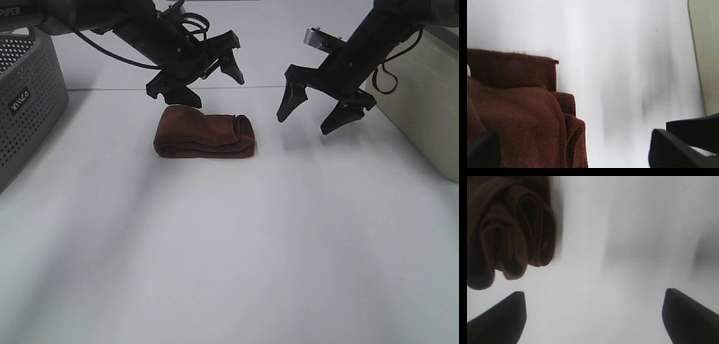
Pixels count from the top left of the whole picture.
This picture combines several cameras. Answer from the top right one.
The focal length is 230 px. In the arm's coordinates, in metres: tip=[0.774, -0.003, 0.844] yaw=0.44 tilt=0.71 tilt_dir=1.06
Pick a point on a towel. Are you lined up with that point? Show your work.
Towel: at (511, 124)
Going straight down, the gripper lands at: (526, 130)
Error right in the image ≈ -0.011 m
Error up in the image ≈ 0.004 m
Image right, in the arm's axes = (cos(yaw), sin(yaw)) = (cos(0.44), sin(0.44)) = (0.905, 0.426)
Image up, in the arm's axes = (-sin(yaw), cos(yaw)) = (-0.426, 0.905)
Move = error right · image right + error up · image up = -0.011 · (0.905, 0.426) + 0.004 · (-0.426, 0.905) = (-0.012, -0.001) m
Target = tip + move = (0.774, -0.003) + (-0.012, -0.001) = (0.762, -0.004) m
Length of the move = √((-0.012)² + (-0.001)²) = 0.012 m
Lined up (within 0.02 m)? 0.012 < 0.02, so yes
